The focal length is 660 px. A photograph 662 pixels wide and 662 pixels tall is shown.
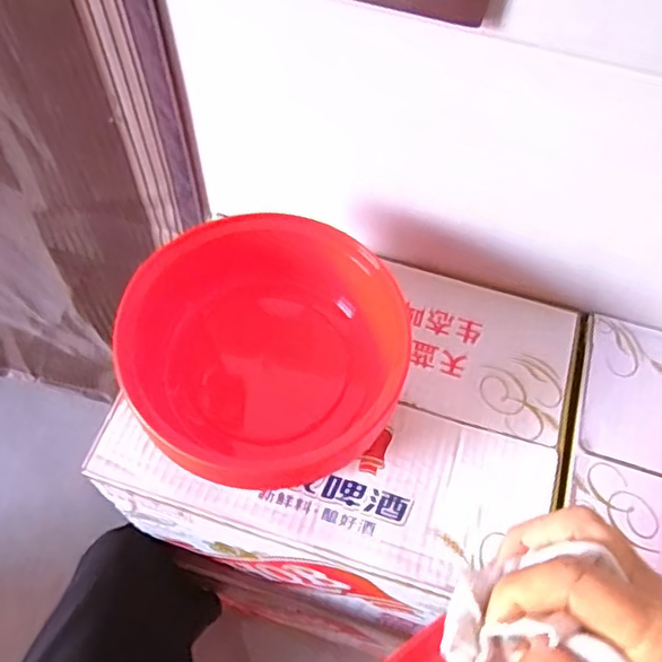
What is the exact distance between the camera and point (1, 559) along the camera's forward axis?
37.65 inches

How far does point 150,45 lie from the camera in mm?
404

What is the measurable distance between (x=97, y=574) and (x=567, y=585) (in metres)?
0.427

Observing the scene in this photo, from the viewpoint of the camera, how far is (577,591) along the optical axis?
0.226 meters

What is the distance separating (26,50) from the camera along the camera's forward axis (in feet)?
1.449

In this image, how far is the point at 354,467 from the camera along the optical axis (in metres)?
0.436

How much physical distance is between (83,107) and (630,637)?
462 mm

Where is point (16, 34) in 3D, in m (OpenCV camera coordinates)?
(-0.207, -0.195, 0.433)

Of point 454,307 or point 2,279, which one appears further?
point 2,279

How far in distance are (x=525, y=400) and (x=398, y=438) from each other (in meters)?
0.094

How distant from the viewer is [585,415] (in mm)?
451

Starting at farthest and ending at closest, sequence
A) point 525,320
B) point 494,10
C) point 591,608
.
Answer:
1. point 525,320
2. point 494,10
3. point 591,608

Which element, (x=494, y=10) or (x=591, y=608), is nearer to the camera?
(x=591, y=608)

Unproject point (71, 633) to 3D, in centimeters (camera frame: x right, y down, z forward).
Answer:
(-19.4, 22.6, 49.4)

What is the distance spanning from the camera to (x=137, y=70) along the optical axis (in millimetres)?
423

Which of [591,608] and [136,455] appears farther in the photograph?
[136,455]

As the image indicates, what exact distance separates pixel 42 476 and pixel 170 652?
0.471m

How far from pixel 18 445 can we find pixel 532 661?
3.181 feet

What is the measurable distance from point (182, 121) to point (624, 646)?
1.298 feet

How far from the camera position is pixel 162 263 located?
0.412 m

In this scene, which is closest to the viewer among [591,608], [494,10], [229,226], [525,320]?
[591,608]

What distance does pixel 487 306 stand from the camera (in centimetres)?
50.3

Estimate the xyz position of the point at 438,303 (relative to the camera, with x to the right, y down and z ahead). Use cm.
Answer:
(8.2, -2.1, 50.0)
